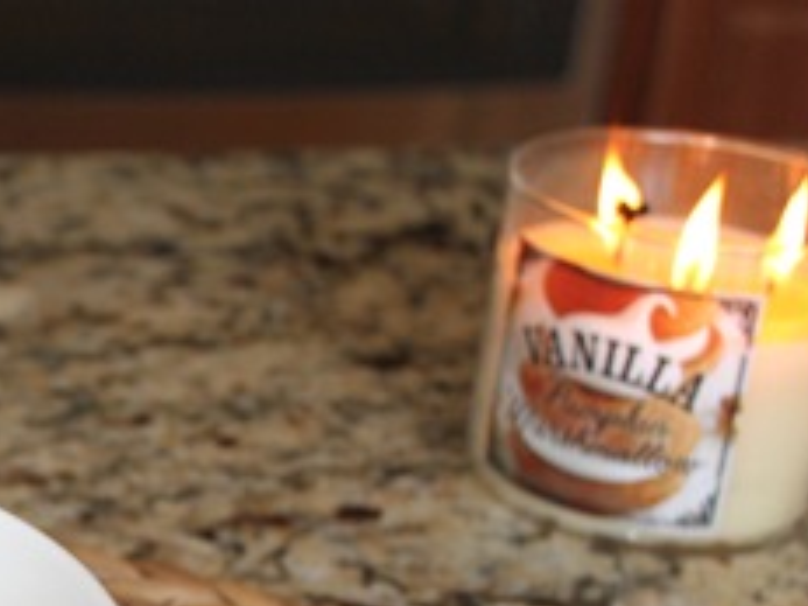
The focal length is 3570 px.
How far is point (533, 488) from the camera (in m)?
0.890
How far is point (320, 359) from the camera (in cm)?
99.8
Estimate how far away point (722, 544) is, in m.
0.878
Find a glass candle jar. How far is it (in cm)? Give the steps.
Pixel: (655, 338)
Endpoints: (655, 131), (655, 541)
Apparent size = 541 - 131 = 410 px
Physical size ≈ 9.8 cm
Depth = focal length · physical size / apparent size = 3570 · 9.8 / 410 = 85.3 cm
